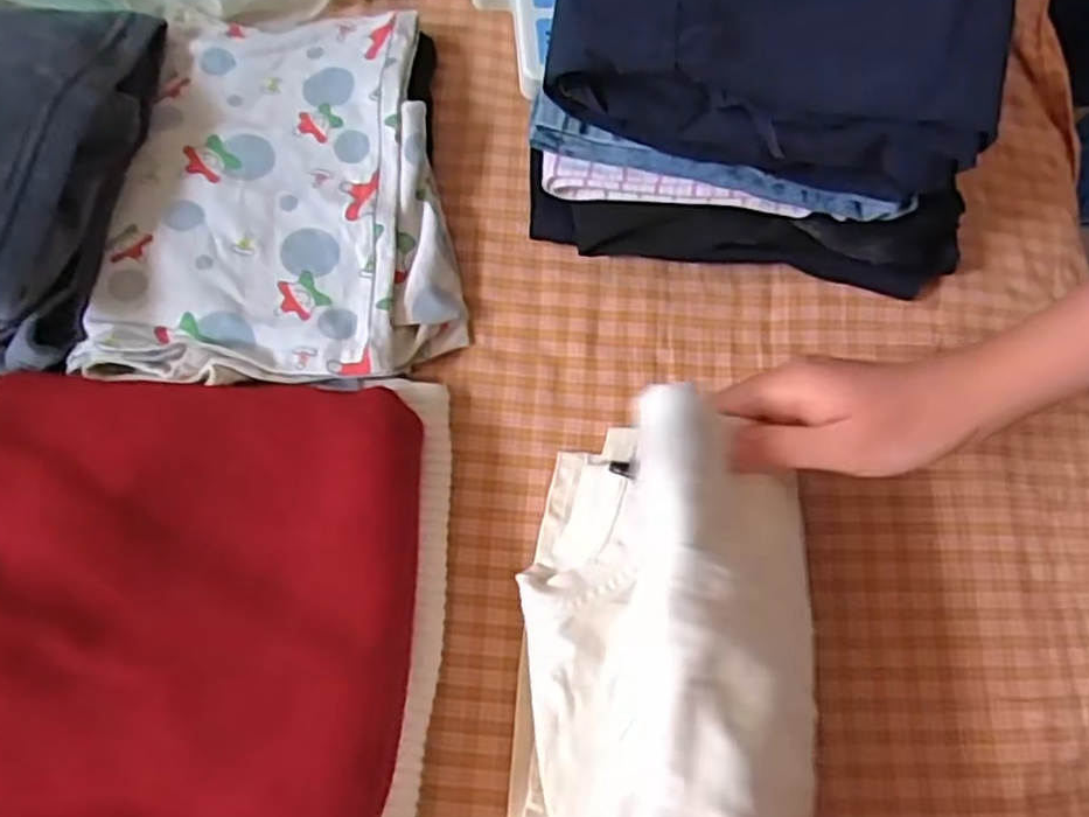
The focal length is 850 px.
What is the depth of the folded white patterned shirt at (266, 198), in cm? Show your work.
Opposite edges: (84, 319), (469, 319)
Real span: about 21.8 cm
Span in pixels = 469 - 84 = 385 px
Distance = focal length * real span / span in pixels = 850 * 21.8 / 385 = 48.1 cm
